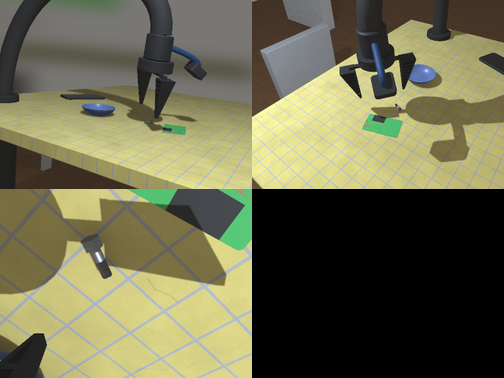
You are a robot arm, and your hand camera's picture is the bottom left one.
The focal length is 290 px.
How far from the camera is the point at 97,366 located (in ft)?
0.721

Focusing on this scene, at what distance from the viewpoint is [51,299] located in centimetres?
18.9

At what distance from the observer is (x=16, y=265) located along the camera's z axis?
0.179 m

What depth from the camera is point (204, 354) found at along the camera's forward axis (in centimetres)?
19.1

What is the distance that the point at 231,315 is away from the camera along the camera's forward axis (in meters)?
0.167

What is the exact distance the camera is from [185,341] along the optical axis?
0.613ft

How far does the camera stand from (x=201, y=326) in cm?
17.7

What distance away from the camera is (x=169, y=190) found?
0.435 feet
